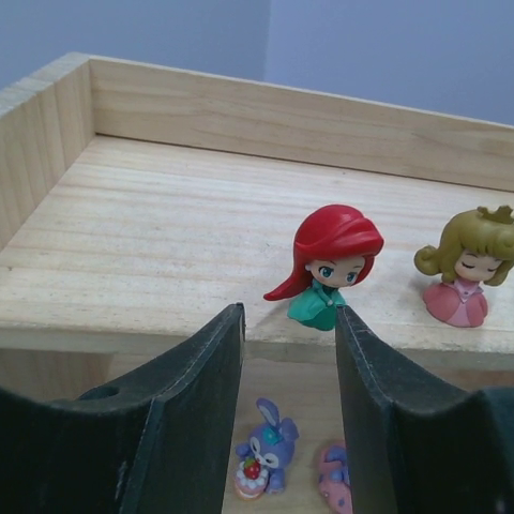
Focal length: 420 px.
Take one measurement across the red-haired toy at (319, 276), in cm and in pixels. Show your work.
Actual size ≈ 5.4 cm
Endpoints: (297, 320), (355, 209)
Size in the image = sqrt((355 - 297)^2 + (320 - 209)^2) = 125 px
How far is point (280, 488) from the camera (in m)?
0.328
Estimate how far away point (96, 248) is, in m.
0.199
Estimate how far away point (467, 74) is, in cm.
64.3
